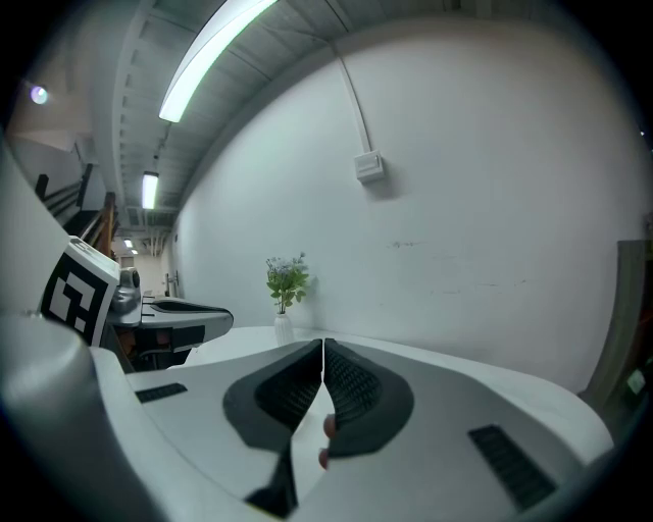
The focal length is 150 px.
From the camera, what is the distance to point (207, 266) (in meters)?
1.26

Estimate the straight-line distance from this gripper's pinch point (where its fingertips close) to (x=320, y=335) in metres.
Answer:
0.48

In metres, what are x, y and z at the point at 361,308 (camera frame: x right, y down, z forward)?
(0.119, 0.153, 0.499)

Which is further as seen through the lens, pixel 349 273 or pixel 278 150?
pixel 278 150

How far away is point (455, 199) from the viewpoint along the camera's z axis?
0.33 meters

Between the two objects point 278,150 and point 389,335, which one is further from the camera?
point 278,150

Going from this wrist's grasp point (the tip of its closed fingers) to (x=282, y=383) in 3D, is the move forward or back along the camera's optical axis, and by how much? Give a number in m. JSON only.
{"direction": "back", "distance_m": 0.040}

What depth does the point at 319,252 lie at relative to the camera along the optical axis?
0.58m

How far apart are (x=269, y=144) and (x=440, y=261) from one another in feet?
3.23

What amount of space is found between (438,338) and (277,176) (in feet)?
3.04

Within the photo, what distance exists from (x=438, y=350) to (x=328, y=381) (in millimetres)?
465

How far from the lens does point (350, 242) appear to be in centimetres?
51.0

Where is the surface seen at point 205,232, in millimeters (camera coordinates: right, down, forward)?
(-1177, -294, 1268)

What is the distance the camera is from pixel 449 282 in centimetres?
35.7

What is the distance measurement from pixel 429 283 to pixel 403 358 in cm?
21.6

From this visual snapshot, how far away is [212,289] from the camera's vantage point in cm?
121.5

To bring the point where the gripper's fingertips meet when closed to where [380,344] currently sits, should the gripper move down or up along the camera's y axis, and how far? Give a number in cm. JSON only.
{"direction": "down", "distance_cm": 20.4}

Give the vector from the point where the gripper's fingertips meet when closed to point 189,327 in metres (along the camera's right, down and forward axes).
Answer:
(-0.120, 0.007, 0.002)

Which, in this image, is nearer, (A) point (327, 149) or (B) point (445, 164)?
(B) point (445, 164)

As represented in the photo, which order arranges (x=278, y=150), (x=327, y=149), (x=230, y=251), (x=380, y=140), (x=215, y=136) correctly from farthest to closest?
(x=215, y=136)
(x=230, y=251)
(x=278, y=150)
(x=327, y=149)
(x=380, y=140)

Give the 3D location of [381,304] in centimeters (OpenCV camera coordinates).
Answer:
(17.4, 13.2, 46.4)

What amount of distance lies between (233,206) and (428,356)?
1268 mm

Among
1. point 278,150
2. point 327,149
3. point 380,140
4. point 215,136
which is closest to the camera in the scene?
point 380,140

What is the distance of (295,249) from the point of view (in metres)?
0.64

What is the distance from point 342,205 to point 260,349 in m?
0.57

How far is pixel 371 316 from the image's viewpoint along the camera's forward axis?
481 millimetres

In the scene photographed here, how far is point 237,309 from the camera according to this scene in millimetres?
964
